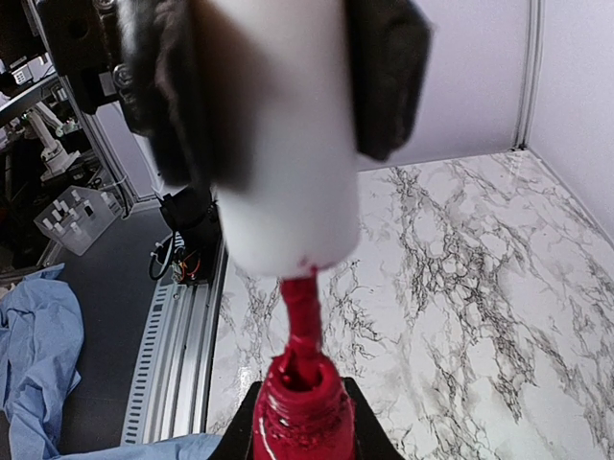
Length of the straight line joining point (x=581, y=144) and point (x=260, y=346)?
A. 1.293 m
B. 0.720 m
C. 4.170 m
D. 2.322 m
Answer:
B
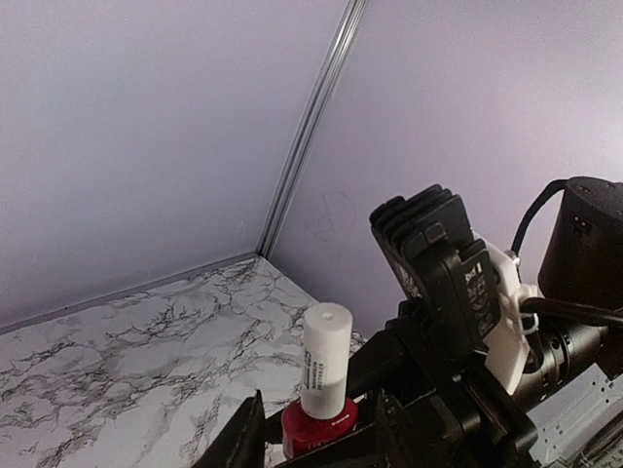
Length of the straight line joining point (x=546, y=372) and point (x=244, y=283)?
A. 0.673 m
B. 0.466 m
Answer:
A
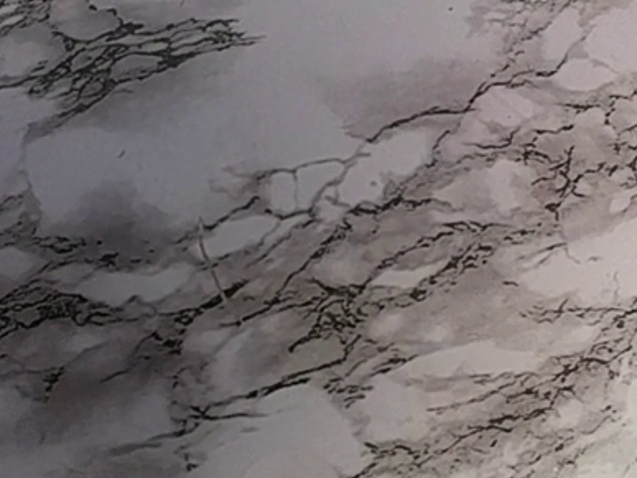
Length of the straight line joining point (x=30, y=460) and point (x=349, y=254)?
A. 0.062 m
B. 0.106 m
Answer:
B
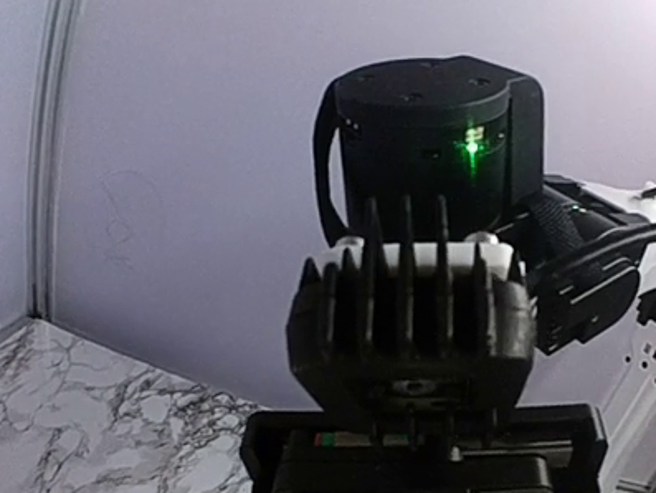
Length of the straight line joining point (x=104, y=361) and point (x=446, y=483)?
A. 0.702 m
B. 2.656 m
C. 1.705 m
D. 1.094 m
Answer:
A
